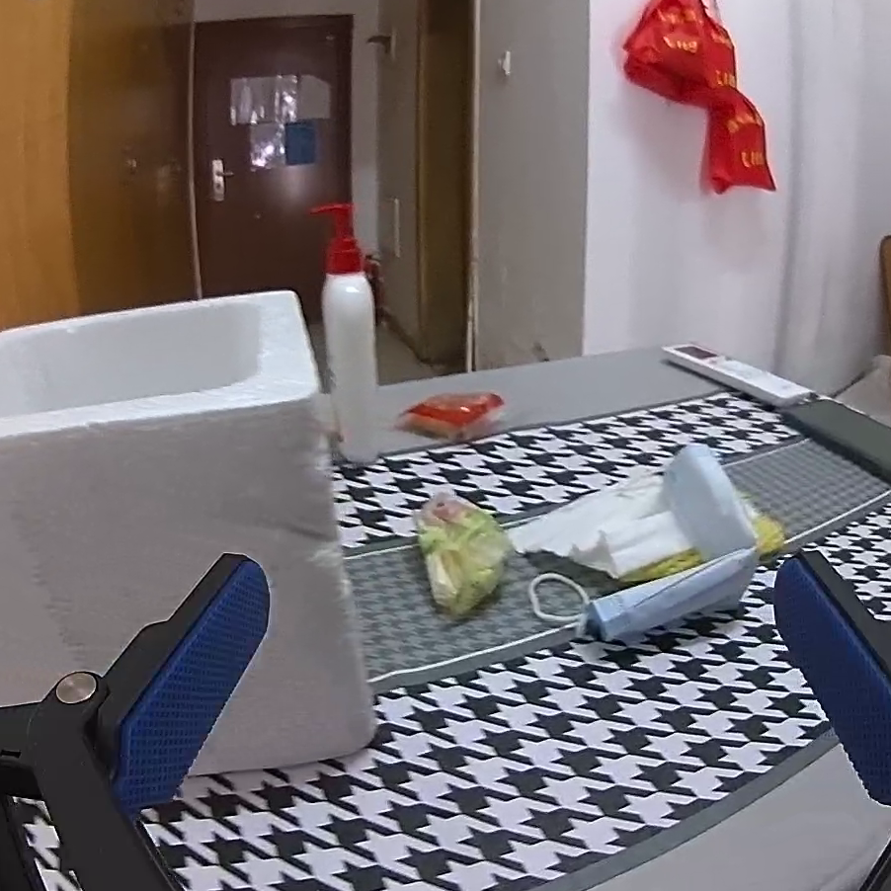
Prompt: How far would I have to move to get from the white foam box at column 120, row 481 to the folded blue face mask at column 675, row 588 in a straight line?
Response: Roughly 23.9 cm

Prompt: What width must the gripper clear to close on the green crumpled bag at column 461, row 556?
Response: Roughly 4.7 cm

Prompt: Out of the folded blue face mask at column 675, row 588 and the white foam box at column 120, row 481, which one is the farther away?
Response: The folded blue face mask

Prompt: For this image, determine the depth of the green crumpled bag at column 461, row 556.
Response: Roughly 30.7 cm

